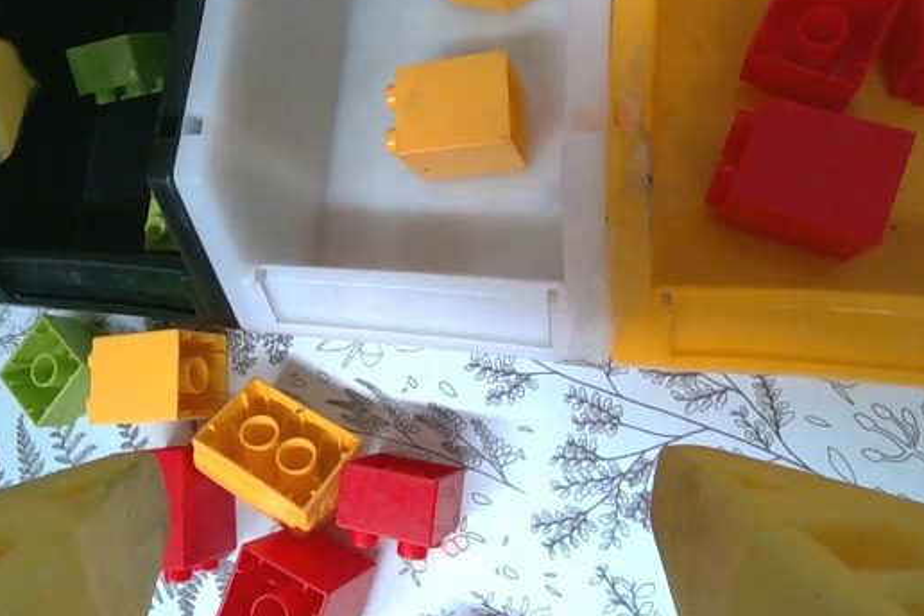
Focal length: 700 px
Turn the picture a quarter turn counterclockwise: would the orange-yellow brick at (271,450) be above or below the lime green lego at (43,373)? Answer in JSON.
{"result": "above"}

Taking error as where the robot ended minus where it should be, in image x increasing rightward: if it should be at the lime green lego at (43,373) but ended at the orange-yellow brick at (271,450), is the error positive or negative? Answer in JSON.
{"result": "positive"}

